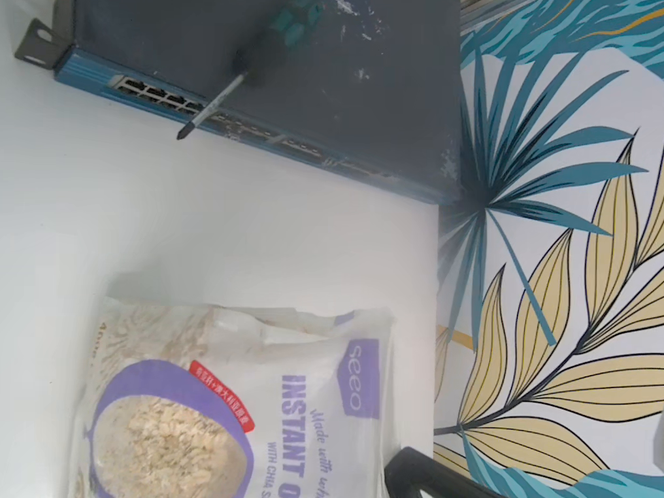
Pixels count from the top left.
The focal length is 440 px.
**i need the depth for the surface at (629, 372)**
46.4 cm

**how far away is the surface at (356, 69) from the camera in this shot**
44.6 cm

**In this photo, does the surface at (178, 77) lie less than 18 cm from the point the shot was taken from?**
no

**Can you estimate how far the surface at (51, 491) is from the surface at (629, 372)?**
54.0 cm

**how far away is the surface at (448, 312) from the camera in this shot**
64.0 cm

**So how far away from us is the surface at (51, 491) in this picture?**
27.1 cm

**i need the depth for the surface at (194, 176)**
36.2 cm

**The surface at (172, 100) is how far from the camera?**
32.7 cm

